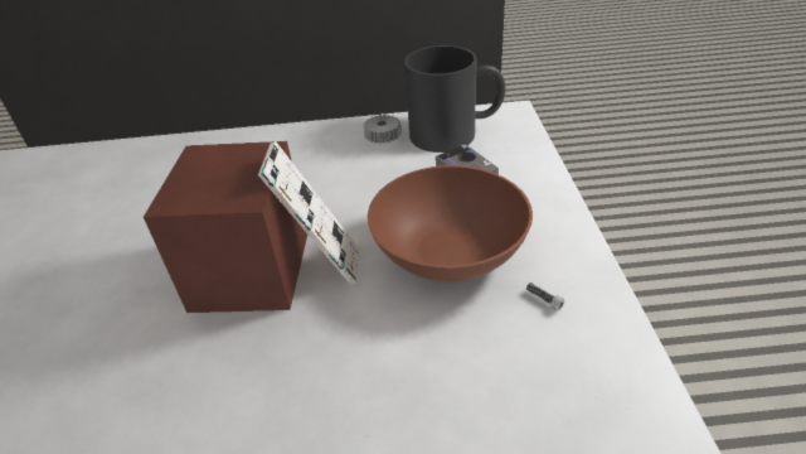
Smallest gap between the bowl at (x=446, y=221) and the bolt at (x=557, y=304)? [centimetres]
3
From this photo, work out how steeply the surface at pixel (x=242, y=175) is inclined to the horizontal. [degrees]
0
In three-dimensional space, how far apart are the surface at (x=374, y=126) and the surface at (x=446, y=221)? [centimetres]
20
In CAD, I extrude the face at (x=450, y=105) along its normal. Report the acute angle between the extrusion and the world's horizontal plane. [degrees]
0
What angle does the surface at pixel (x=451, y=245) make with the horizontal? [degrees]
0
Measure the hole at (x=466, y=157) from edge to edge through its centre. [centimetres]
2
